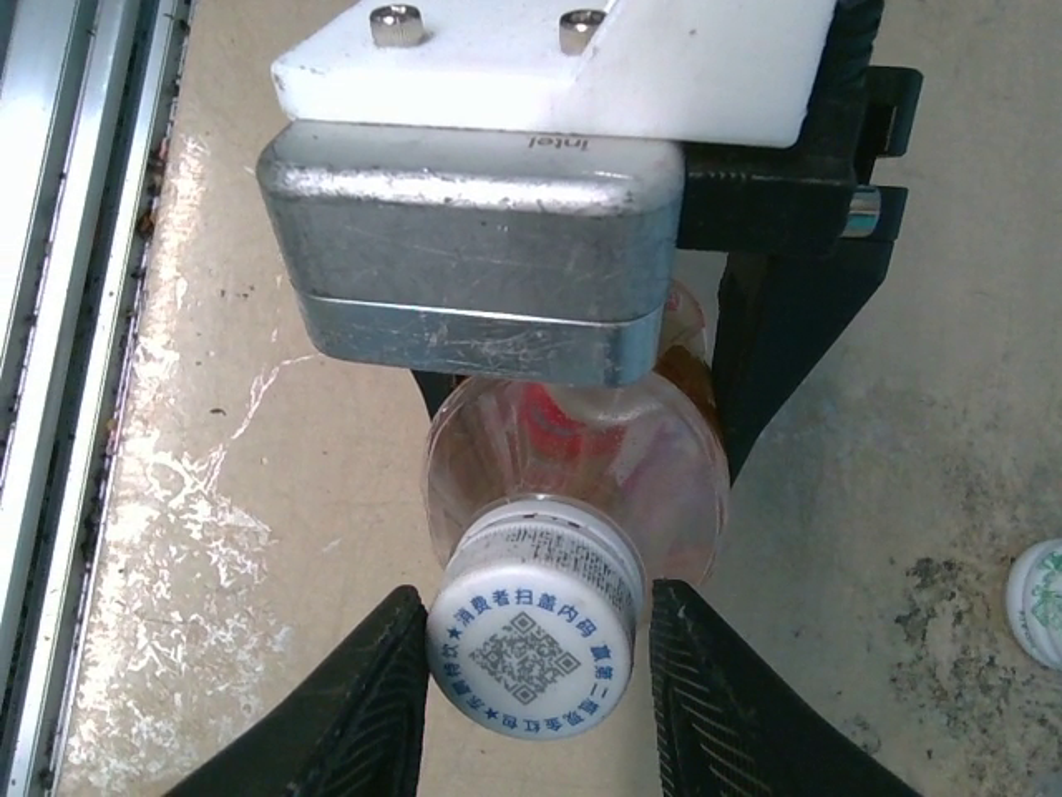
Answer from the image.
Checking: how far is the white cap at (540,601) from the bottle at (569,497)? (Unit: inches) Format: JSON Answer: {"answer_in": 0.8}
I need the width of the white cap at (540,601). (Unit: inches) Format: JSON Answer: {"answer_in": 1.1}
